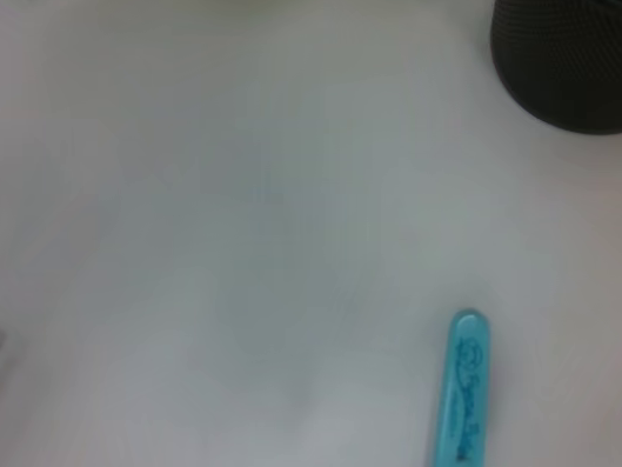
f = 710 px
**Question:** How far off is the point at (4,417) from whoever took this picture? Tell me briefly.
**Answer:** Approximately 11.3 inches.

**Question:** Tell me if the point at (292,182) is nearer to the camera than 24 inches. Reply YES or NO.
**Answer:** YES

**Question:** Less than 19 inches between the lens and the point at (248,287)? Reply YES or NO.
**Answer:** YES

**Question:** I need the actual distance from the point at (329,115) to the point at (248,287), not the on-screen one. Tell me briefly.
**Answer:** 2.9 inches

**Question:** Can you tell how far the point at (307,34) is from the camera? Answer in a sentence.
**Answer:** The depth is 11.2 inches.

